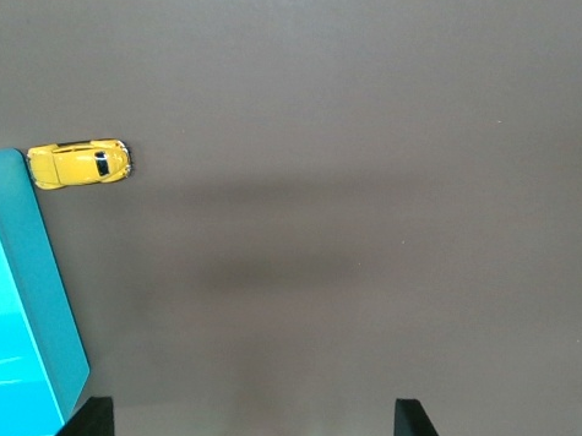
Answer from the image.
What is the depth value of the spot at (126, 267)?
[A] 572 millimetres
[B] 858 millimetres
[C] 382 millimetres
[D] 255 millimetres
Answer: A
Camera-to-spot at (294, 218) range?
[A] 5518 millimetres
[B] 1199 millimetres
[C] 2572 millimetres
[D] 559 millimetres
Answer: D
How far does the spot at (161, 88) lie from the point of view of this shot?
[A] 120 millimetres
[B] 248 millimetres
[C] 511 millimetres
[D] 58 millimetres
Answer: C
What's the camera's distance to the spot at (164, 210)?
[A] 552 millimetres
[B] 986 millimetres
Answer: A
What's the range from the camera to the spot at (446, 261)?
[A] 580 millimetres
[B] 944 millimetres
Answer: A
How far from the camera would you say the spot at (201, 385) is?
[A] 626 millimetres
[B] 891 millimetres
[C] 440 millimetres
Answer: A
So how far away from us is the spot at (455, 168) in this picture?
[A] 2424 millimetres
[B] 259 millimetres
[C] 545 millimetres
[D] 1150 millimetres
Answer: C
